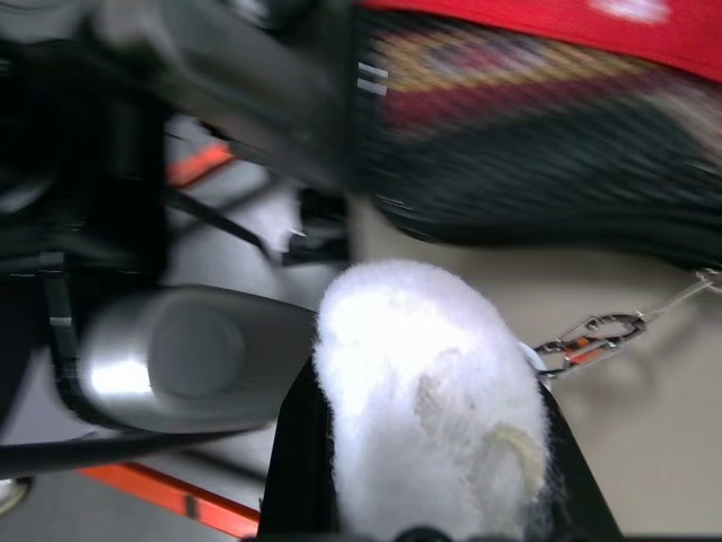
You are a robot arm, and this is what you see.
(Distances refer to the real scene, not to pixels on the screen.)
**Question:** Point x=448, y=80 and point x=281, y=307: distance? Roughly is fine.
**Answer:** 9 inches

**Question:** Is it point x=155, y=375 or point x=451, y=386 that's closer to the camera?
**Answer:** Point x=451, y=386

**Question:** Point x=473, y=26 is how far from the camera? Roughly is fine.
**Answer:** 6 inches

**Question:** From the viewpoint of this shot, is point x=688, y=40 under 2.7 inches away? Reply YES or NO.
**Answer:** NO

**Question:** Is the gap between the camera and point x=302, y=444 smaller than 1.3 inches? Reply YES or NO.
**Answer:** NO

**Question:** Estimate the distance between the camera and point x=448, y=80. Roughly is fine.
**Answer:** 6 inches

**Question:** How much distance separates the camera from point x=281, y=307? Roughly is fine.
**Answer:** 13 inches

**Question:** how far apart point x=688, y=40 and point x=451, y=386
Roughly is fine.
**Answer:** 6 inches

